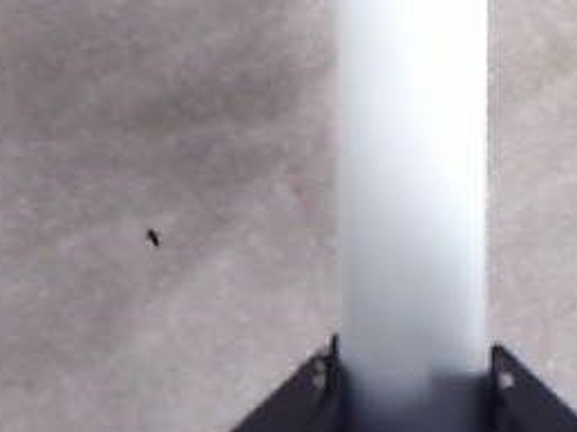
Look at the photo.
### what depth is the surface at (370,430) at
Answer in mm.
It's about 116 millimetres away.

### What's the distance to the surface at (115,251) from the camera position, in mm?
It's 291 millimetres away.

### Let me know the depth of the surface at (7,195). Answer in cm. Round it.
Close to 29 centimetres.

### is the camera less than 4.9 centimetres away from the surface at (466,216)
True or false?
false

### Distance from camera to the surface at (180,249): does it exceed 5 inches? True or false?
true

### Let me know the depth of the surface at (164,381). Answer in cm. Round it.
Close to 28 centimetres.

